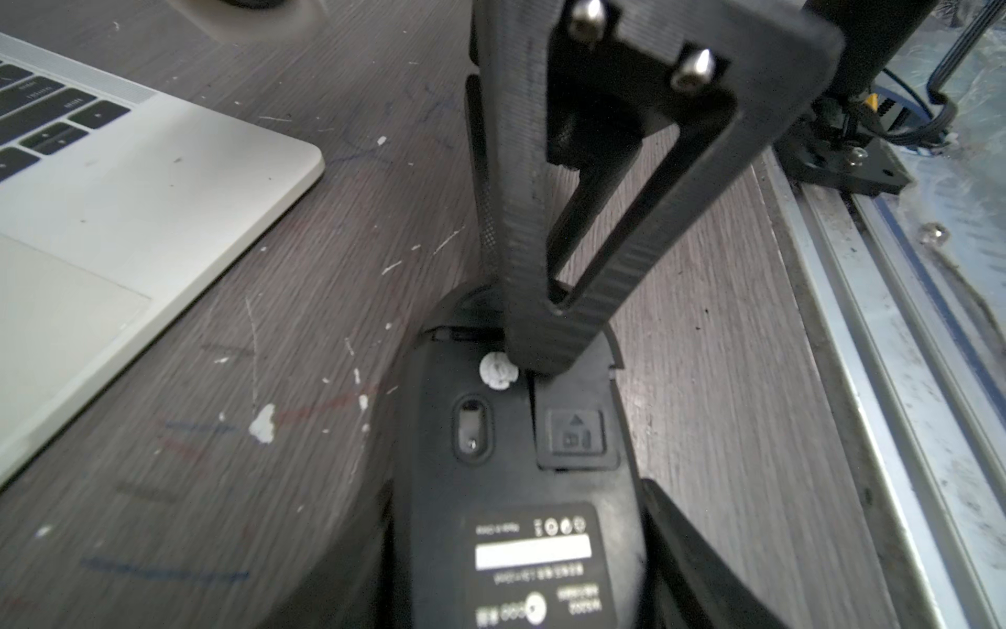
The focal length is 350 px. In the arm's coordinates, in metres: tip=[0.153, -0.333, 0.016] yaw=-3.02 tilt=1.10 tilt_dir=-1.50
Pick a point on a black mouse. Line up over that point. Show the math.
Black mouse: pixel (507, 436)
Where the gripper would land: (513, 500)
Error right in the picture ≈ -0.004 m
Error up in the picture ≈ 0.009 m
Picture right, in the arm's axes = (cos(yaw), sin(yaw)) = (cos(-3.02), sin(-3.02)) = (-0.993, -0.121)
Picture up, in the arm's axes = (-sin(yaw), cos(yaw)) = (0.121, -0.993)
Move = error right × picture right + error up × picture up = -0.004 × (-0.993, -0.121) + 0.009 × (0.121, -0.993) = (0.005, -0.008) m
New position = tip + move = (0.153, -0.333) + (0.005, -0.008) = (0.158, -0.341) m
Distance to move = √(0.005² + (-0.008)²) = 0.009 m
Lined up before moving (within 0.02 m)? 0.009 < 0.02, so yes
